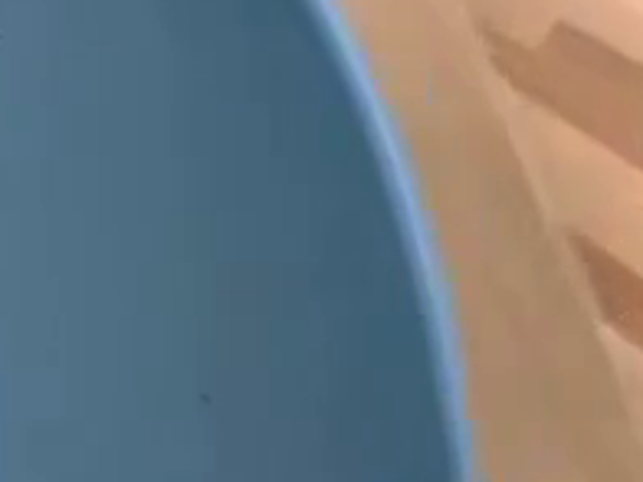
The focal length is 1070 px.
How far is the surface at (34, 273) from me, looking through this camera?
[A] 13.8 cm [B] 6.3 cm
[A]

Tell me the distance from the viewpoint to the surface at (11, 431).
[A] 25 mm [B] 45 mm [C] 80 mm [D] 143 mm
[D]

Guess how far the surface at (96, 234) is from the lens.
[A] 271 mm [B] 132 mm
[B]

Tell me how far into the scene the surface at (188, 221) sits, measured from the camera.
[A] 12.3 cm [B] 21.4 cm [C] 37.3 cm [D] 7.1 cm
[A]

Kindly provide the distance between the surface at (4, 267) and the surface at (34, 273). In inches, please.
0.2 in

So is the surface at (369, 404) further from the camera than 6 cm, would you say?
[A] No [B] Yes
[B]

